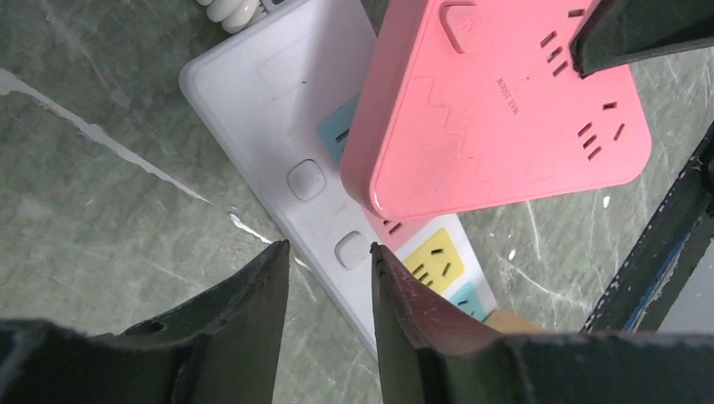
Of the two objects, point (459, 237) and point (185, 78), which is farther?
point (459, 237)

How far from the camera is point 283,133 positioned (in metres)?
0.174

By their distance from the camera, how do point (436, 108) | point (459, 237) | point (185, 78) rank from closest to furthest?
1. point (436, 108)
2. point (185, 78)
3. point (459, 237)

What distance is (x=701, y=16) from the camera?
15.5 cm

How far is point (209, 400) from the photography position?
0.206ft

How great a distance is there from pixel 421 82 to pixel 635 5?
83 mm

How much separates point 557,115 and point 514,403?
151 mm

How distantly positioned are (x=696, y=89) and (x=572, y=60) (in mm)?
305

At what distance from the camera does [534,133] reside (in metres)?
0.161

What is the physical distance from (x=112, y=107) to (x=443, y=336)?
6.12 inches

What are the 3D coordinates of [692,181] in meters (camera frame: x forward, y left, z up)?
(0.402, -0.316, 0.020)

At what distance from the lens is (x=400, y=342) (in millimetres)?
74

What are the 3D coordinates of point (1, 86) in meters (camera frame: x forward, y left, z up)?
(0.145, 0.126, 0.041)

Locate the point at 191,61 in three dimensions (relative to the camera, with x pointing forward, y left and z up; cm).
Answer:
(16.2, 6.4, 5.5)

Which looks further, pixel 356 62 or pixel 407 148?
pixel 356 62

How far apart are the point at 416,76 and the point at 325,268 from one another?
0.348 feet

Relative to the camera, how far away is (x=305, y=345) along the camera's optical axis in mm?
235

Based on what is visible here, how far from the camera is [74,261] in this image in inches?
6.65

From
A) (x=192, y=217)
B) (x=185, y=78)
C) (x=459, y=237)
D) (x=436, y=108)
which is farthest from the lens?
(x=459, y=237)

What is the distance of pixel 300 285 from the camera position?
0.735ft

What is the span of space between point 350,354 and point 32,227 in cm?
17.4

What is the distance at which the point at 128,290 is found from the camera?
182 millimetres
